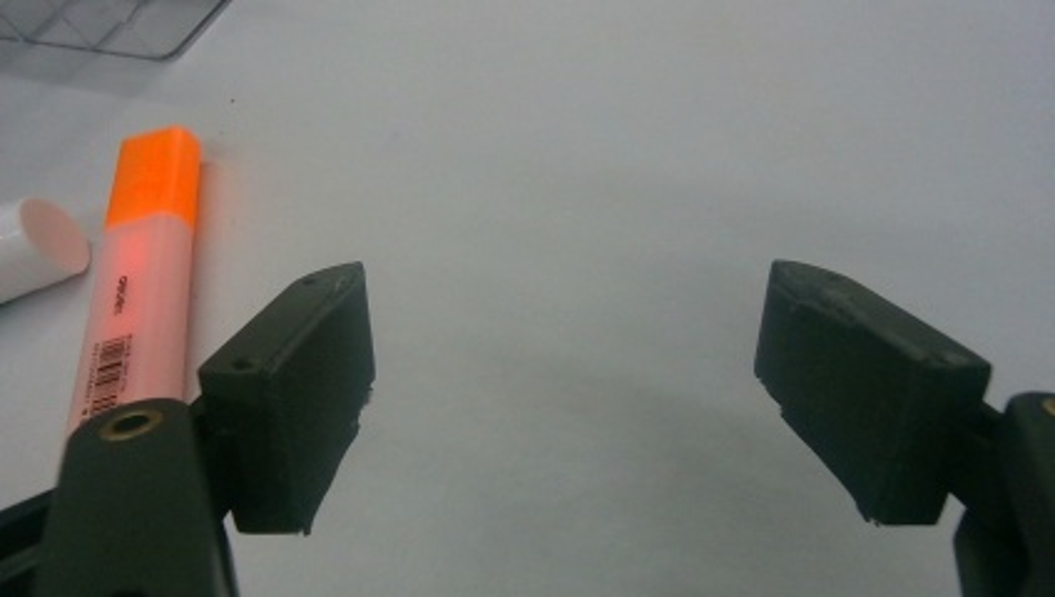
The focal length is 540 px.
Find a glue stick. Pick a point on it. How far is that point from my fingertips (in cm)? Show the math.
Where the fingertips would meet: at (569, 340), depth ≈ 11.2 cm
Glue stick: at (38, 249), depth ≈ 15.9 cm
Ahead = object depth - fingertip depth = 15.9 - 11.2 = 4.7 cm
Right of the fingertips ≈ -15.4 cm
Down from the fingertips ≈ -2.3 cm
Distance = sqrt(ahead^2 + right^2 + down^2) = sqrt(4.7^2 + (-15.4)^2 + (-2.3)^2) = 16.3 cm
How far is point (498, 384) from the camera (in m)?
0.139
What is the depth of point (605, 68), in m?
0.192
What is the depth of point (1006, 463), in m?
0.060
